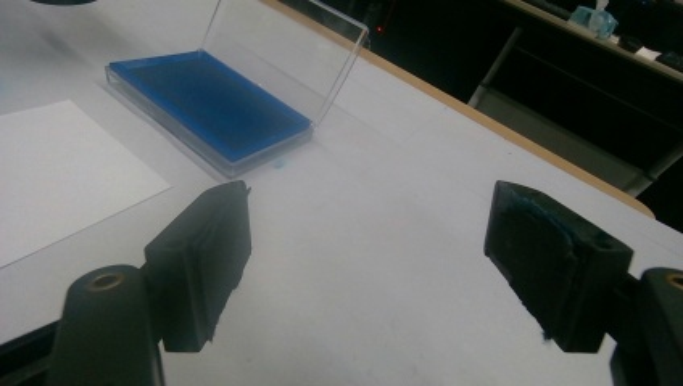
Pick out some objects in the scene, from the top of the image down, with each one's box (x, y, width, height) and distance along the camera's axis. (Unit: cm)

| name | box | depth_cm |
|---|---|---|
| blue ink pad | [108, 50, 205, 119] | 25.3 |
| white paper sheet | [0, 101, 169, 166] | 19.1 |

